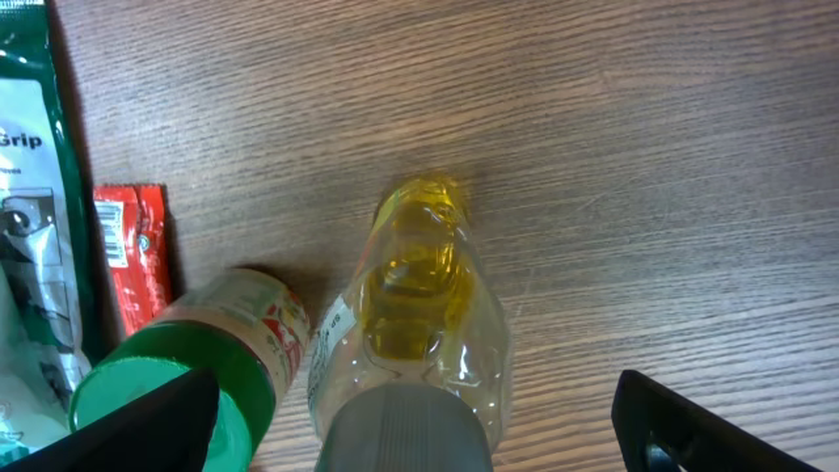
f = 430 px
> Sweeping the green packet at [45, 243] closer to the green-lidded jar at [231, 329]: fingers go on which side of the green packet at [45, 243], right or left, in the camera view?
left
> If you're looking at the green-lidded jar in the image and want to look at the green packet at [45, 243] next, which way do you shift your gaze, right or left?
left
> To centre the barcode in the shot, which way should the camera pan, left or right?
left
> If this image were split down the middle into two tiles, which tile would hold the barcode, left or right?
left
